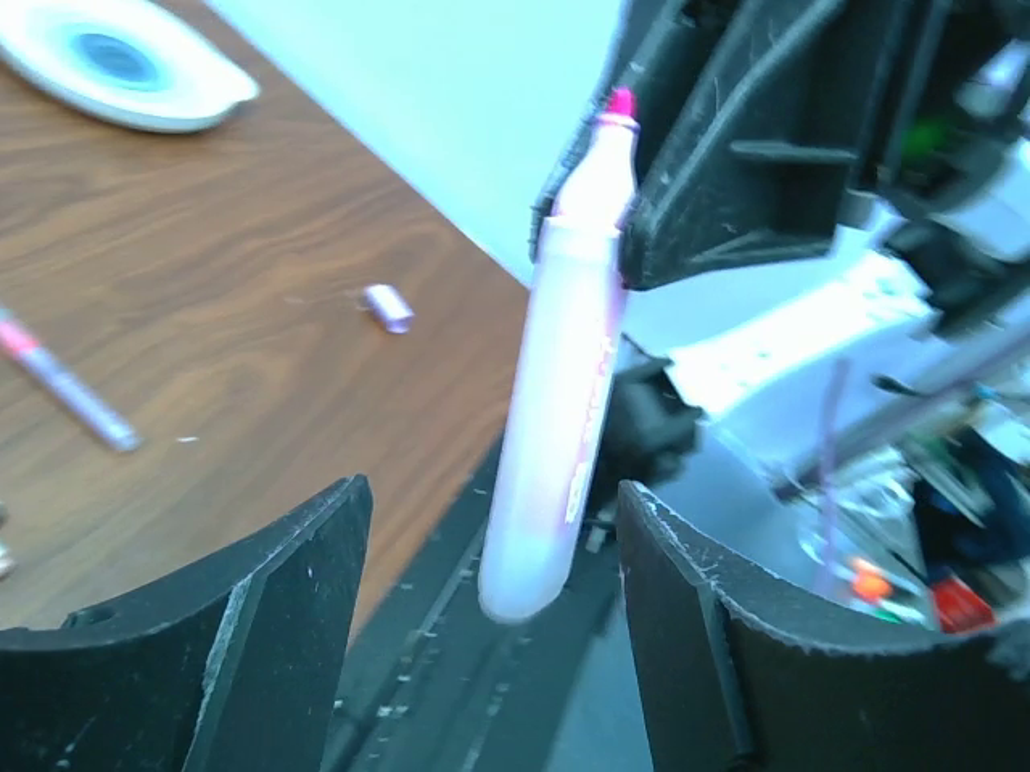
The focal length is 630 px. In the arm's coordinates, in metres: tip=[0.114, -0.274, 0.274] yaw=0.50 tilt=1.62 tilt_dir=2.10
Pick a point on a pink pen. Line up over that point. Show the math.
Pink pen: pixel (576, 298)
Going straight down, the gripper lands at: (213, 761)
Offset right in the picture ≈ -0.017 m, after correcting for the viewing angle (in raw pixels, the point is right of the landing spot)
Offset up in the picture ≈ 0.001 m
Picture right, in the arm's axes = (cos(yaw), sin(yaw)) = (cos(0.50), sin(0.50)) = (0.878, 0.479)
Picture up, in the arm's axes = (-sin(yaw), cos(yaw)) = (-0.479, 0.878)
Move = offset right × picture right + offset up × picture up = -0.017 × (0.878, 0.479) + 0.001 × (-0.479, 0.878) = (-0.015, -0.007) m
Target = tip + move = (0.114, -0.274) + (-0.015, -0.007) = (0.099, -0.281) m
Length of the move = √((-0.015)² + (-0.007)²) = 0.017 m
Lined up before the move (within 0.02 m)? 0.017 < 0.02, so yes
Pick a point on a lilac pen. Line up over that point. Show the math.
Lilac pen: pixel (20, 344)
Going straight down, the gripper lands at: (213, 761)
Offset right in the picture ≈ -0.176 m
Offset up in the picture ≈ 0.186 m
Picture right, in the arm's axes = (cos(yaw), sin(yaw)) = (cos(0.50), sin(0.50)) = (0.878, 0.479)
Picture up, in the arm's axes = (-sin(yaw), cos(yaw)) = (-0.479, 0.878)
Move = offset right × picture right + offset up × picture up = -0.176 × (0.878, 0.479) + 0.186 × (-0.479, 0.878) = (-0.244, 0.079) m
Target = tip + move = (0.114, -0.274) + (-0.244, 0.079) = (-0.130, -0.195) m
Length of the move = √((-0.244)² + 0.079²) = 0.256 m
Lined up before the move (within 0.02 m)? 0.256 ≥ 0.02, so no
